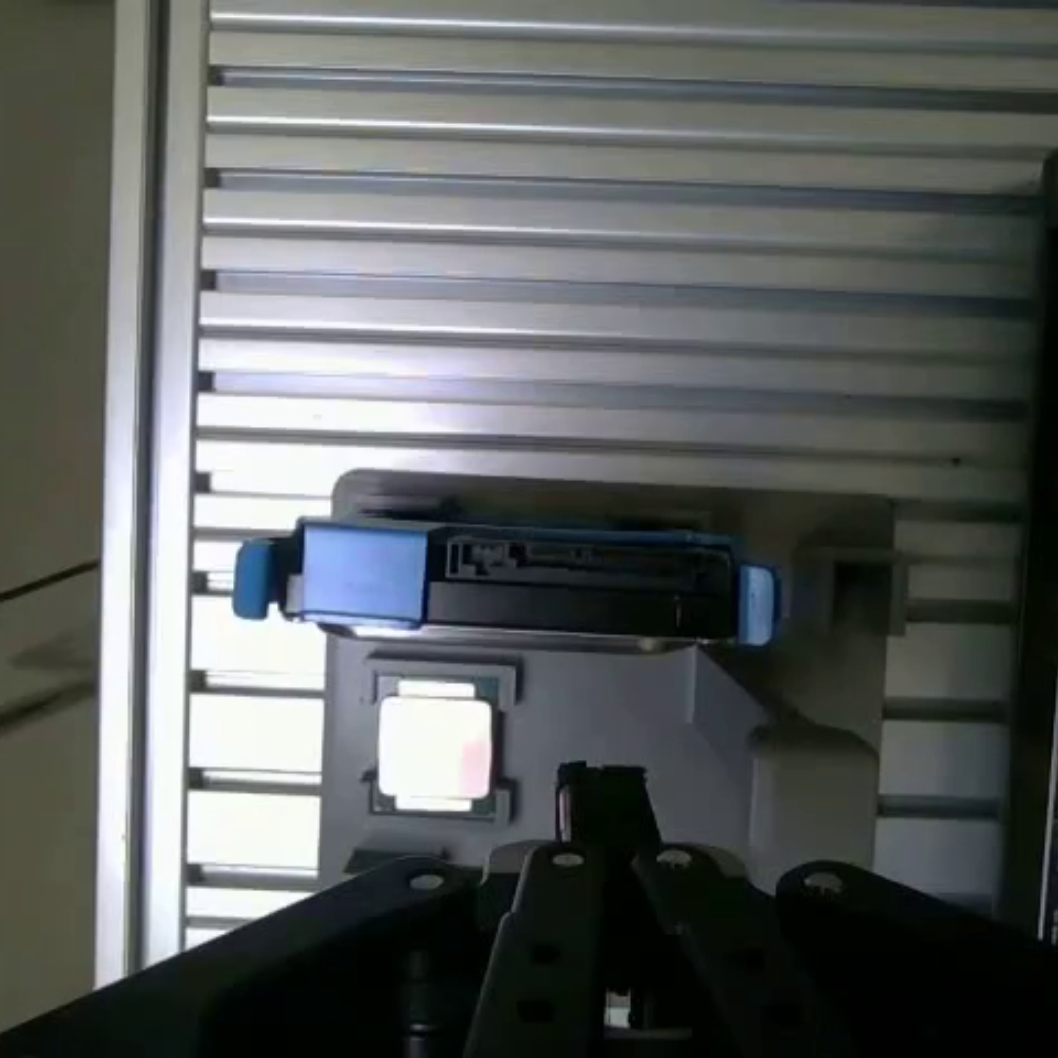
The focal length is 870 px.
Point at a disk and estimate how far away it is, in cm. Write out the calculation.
Pixel: (510, 585)
Edge pixels: (237, 572), (777, 595)
Apparent size = sqrt((777 - 237)^2 + (595 - 572)^2) = 540 px
Actual size: about 11.0 cm
Depth = focal length * actual size / apparent size = 870 * 11.0 / 540 = 17.7 cm
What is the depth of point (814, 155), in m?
0.332
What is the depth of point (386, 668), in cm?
32.2
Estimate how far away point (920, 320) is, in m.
0.333
